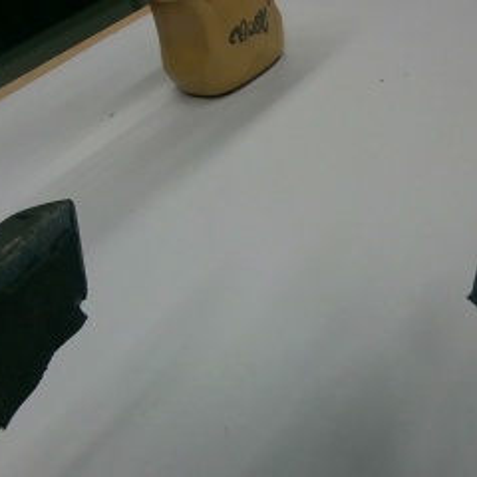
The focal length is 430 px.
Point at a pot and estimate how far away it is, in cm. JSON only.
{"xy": [219, 44], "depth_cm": 25.6}
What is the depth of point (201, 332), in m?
0.16
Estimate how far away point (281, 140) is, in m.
0.23
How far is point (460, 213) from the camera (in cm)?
16.8
